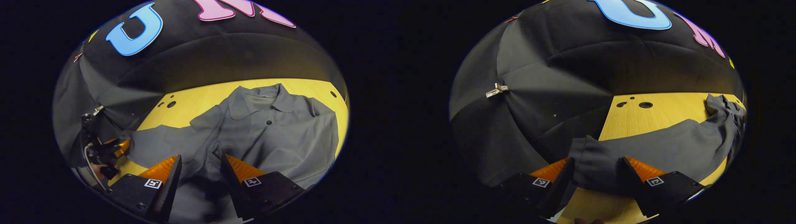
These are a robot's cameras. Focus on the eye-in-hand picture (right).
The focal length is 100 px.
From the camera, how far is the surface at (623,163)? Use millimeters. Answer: Approximately 126 millimeters
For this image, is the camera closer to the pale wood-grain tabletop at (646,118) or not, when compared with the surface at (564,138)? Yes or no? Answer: Yes
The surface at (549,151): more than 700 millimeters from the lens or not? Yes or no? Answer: No
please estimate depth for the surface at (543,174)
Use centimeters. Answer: Approximately 8 centimeters
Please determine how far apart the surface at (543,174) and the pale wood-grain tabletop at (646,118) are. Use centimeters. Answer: Approximately 28 centimeters
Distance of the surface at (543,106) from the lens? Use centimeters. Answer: Approximately 37 centimeters
